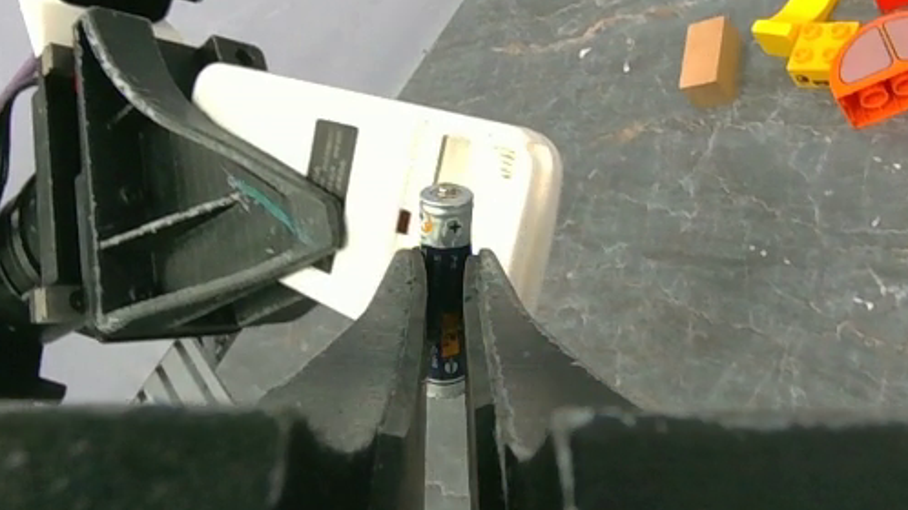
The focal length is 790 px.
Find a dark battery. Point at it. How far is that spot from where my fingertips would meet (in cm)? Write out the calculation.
Where the fingertips would meet: pixel (449, 264), depth ≈ 15.0 cm
Dark battery: pixel (442, 199), depth ≈ 14.3 cm
Forward = object depth − fingertip depth = 14.3 − 15.0 = -0.7 cm
Right of the fingertips ≈ -0.1 cm
Down from the fingertips ≈ -1.2 cm
Distance = √(forward² + right² + down²) = √((-0.7)² + (-0.1)² + (-1.2)²) = 1.4 cm
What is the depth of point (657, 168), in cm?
48.8
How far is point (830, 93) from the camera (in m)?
0.44
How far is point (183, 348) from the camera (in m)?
0.74
